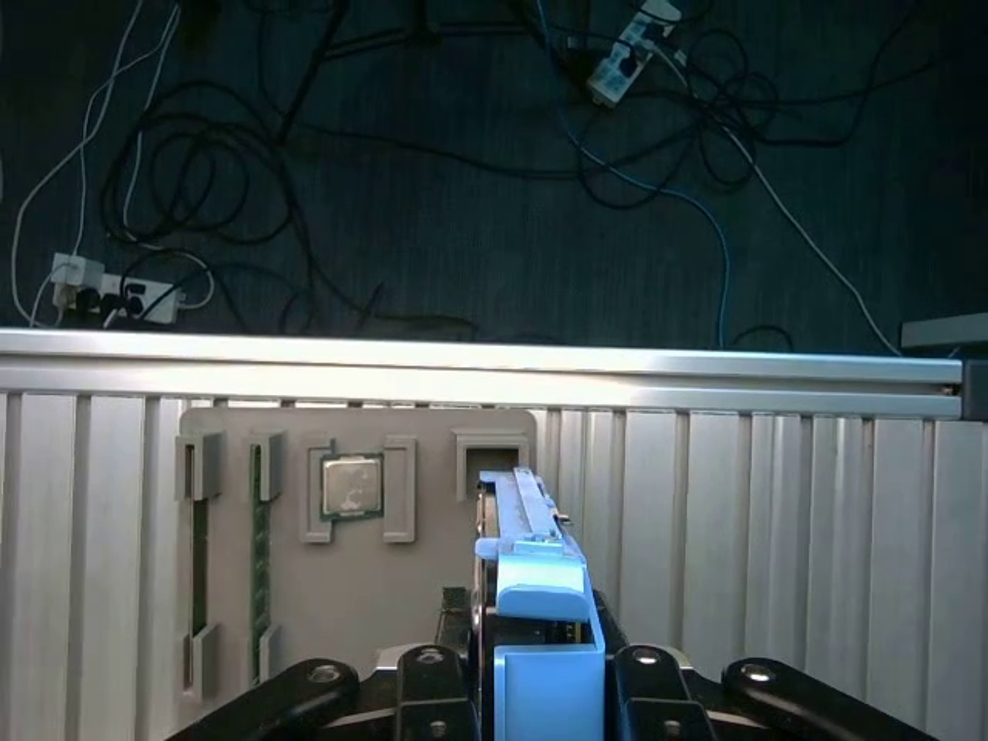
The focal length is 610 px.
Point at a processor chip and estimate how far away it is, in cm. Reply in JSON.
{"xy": [351, 488], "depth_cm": 34.9}
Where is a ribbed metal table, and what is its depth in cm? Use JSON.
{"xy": [772, 525], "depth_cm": 37.9}
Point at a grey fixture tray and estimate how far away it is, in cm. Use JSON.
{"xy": [232, 446], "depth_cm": 35.3}
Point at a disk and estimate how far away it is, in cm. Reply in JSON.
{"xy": [533, 595], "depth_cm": 12.4}
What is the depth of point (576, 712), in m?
0.113
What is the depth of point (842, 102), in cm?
123.8
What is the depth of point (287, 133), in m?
1.196
